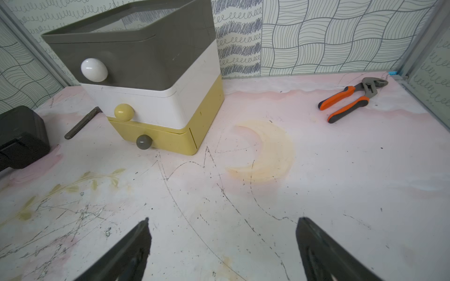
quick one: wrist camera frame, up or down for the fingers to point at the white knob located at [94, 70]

Up

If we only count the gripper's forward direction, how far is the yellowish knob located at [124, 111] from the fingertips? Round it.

0.19 m

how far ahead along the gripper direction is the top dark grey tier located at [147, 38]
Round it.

0.14 m

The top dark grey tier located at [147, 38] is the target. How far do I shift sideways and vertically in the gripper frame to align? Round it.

0.09 m to the left / 0.10 m up

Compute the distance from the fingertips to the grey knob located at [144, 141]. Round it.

0.27 m

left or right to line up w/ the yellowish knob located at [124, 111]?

Left

